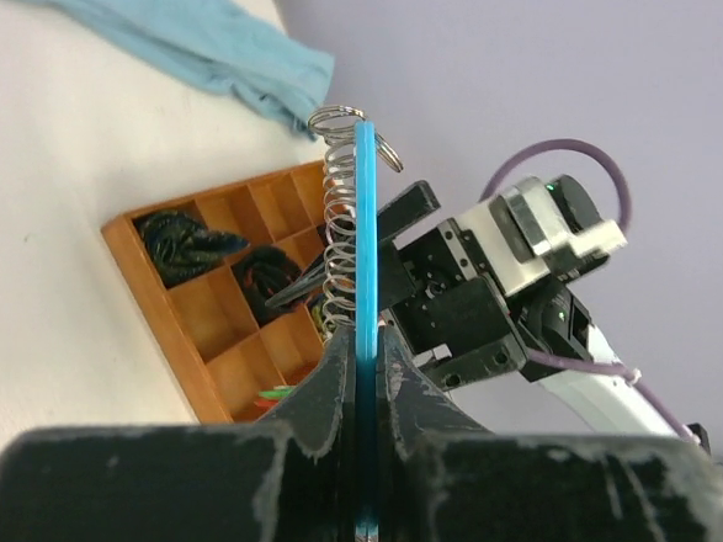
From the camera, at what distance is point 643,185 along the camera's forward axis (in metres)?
0.653

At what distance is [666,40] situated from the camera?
59.7 centimetres

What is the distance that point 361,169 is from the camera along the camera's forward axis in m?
0.128

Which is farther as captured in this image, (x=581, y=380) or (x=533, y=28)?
(x=533, y=28)

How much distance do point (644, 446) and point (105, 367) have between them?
0.513m

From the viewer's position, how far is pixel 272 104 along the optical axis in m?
0.716

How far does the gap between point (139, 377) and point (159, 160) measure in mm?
253

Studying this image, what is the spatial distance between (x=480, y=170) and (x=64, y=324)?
60.5 centimetres

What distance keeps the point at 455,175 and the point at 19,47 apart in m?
0.590

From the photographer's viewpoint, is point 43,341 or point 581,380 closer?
point 581,380

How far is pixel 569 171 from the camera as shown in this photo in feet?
2.294

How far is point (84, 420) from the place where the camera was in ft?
1.437

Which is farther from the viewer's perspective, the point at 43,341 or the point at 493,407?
the point at 493,407

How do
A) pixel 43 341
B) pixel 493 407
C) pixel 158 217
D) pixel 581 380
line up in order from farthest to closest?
pixel 493 407 → pixel 158 217 → pixel 43 341 → pixel 581 380

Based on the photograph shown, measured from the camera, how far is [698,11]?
573 millimetres

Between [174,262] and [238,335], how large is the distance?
12.6 centimetres

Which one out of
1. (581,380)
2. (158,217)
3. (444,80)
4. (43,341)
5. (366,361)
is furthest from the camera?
(444,80)

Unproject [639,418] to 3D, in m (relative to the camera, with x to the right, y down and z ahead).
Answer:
(0.241, 0.127, 0.405)

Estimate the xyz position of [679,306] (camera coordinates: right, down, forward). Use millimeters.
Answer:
(455, 50, 669)

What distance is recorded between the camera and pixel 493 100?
0.731m

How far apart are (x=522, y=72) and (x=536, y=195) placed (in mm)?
524

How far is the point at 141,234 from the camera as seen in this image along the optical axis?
0.479 m

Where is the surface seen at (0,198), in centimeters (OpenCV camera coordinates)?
(-32.3, -6.5, 43.5)
